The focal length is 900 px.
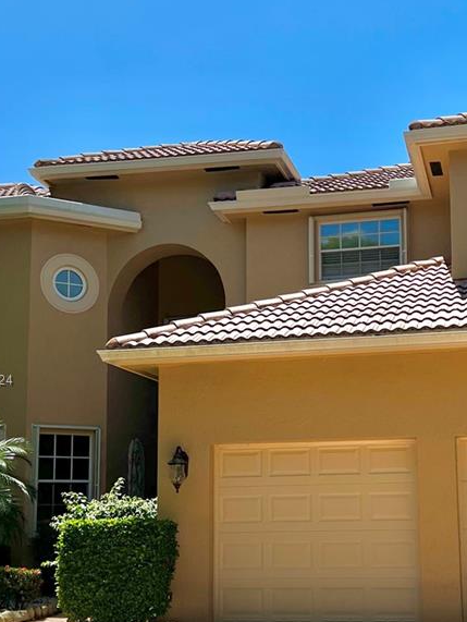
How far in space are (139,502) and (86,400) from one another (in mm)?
5415

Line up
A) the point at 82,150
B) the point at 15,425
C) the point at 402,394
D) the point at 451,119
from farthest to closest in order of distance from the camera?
the point at 82,150 > the point at 15,425 > the point at 451,119 > the point at 402,394

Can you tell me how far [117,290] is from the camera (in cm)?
1742

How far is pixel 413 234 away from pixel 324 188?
179 centimetres

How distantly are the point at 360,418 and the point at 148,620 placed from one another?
3.56 meters

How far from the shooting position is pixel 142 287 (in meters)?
18.9

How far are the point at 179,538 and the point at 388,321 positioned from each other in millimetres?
3819

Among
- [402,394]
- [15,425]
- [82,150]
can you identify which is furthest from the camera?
[82,150]

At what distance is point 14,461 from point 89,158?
6.13 meters

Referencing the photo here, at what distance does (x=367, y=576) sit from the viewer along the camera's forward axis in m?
10.8

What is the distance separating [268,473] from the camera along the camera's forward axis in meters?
11.3

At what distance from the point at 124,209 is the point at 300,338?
7625 millimetres

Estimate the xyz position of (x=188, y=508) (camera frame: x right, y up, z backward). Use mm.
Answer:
(-568, -2528, -11401)

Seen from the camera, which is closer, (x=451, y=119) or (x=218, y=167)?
(x=451, y=119)

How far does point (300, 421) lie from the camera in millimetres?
11213

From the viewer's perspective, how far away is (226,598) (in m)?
11.2

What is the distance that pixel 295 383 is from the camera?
1130 centimetres

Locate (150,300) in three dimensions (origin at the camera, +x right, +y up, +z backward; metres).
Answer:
(-1.73, 0.21, -19.30)

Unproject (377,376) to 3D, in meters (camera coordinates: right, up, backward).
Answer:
(1.79, -0.82, -11.04)

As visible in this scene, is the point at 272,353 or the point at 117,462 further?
the point at 117,462

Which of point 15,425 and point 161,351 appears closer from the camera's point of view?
point 161,351

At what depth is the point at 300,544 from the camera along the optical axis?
36.2 ft

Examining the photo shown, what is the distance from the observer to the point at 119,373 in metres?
17.3
